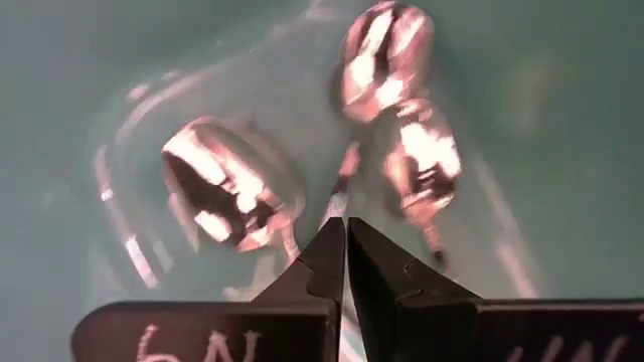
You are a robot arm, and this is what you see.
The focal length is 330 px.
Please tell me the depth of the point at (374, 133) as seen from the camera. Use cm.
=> 14.0 centimetres
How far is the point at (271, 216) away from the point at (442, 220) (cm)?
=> 7.4 centimetres
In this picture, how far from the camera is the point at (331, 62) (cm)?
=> 14.2 centimetres
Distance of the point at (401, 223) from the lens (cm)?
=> 14.1 centimetres
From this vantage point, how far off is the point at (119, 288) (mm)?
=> 137 millimetres
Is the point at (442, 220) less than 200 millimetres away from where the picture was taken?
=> yes
